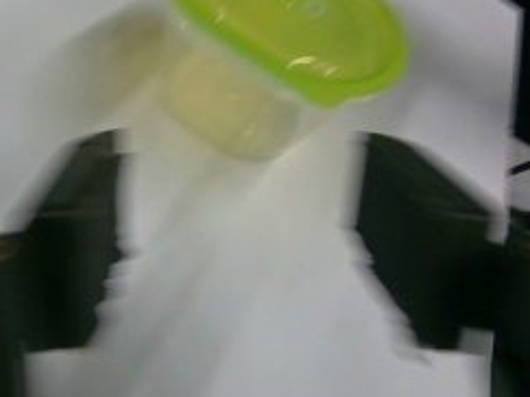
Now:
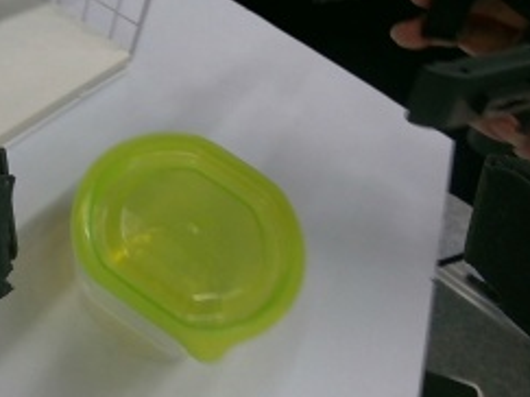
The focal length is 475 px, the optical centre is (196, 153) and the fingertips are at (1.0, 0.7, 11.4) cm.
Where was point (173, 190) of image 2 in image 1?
out of view
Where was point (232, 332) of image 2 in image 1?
[347, 87]
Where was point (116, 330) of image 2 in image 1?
[197, 128]
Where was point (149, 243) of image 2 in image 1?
[246, 10]
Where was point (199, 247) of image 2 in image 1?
[297, 23]
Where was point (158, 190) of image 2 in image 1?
out of view
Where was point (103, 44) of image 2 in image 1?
out of view
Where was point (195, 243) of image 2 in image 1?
[292, 18]
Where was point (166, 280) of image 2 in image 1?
[269, 41]
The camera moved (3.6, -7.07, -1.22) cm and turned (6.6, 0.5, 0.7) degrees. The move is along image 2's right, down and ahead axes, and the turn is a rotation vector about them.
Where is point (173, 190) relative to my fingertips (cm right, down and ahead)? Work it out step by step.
Same point in image 1: out of view, so can't triangulate
Estimated depth ≈ 22.1 cm
Right of the camera = (x - centre x) × depth / focal length = (173 - 196) × 22.1 / 475 = -1.1 cm
Down from the camera = (y - centre y) × depth / focal length = (190 - 153) × 22.1 / 475 = 1.7 cm
Offset = (right, down, depth) - fingertips = (-1.1, 1.7, 22.1) - (1.0, 0.7, 11.4) = (-2.1, 1.0, 10.7) cm
If I closed now, would that point be between the fingertips? no
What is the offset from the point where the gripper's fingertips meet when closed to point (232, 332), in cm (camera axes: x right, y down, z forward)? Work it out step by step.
Same point in image 1: (347, 87)
Lens distortion: small
Corrected for the turn = (347, 87) rotated by (-6.6, -0.5, -0.7) degrees = (341, 140)
Parallax in y = 140 - 332 = -192 px
Pixels from centre = 140 - 153 = -13 px
Depth = (focal length × move down - pixels from centre × move ahead) / parallax = (475 × (-7.07) - (-13) × (-1.22)) / (-192) = (-3358.25 - 15.86) / (-192) = -3374.11 / (-192) = 17.6 cm
Right of the camera = (x - centre x) × depth / focal length = (232 - 196) × 17.6 / 475 = 1.3 cm
Down from the camera = (y - centre y) × depth / focal length = (332 - 153) × 17.6 / 475 = 6.6 cm
Offset = (right, down, depth) - fingertips = (1.3, 6.6, 17.6) - (1.0, 0.7, 11.4) = (0.3, 5.9, 6.2) cm
If I closed now, would that point be between the fingertips? no
